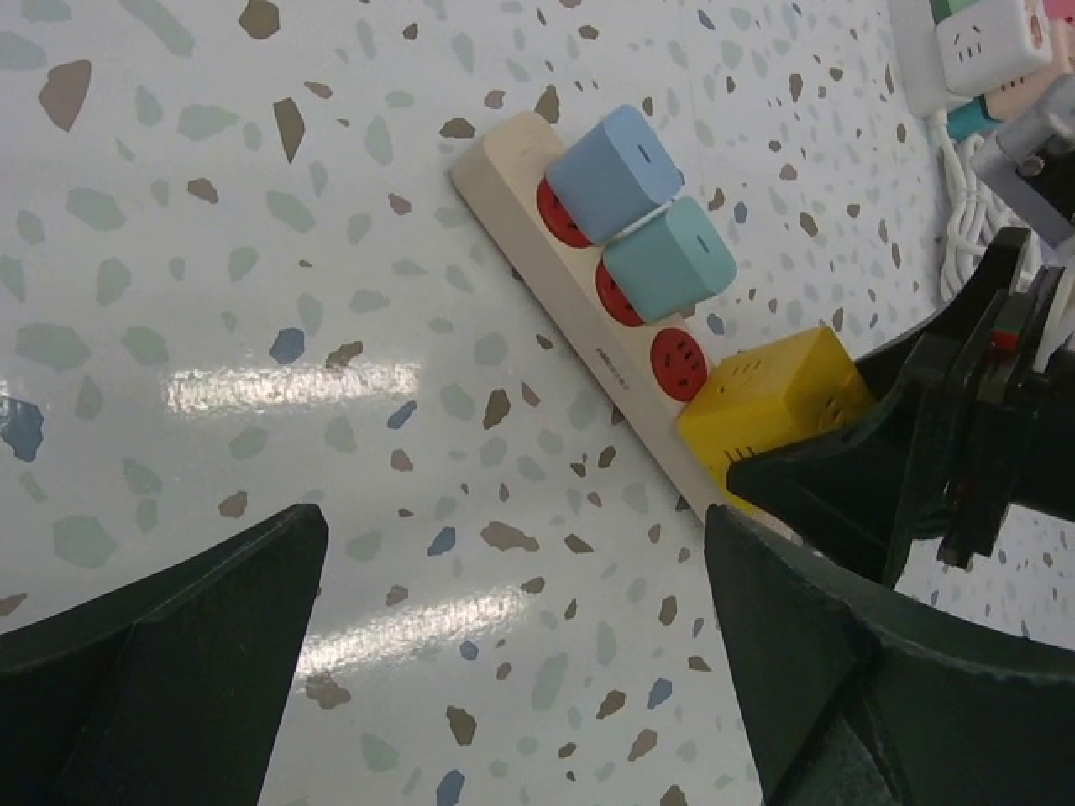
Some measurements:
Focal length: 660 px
How far is the power strip located at [498, 177] located from the teal plug located at [674, 264]? Report lengths in cm. Answer: about 8.5 cm
Jaw opening for the teal plug located at [674, 264]? Report lengths in cm. Answer: about 4.8 cm
depth of the teal plug located at [674, 264]
Report lengths in cm. Answer: about 27.5 cm
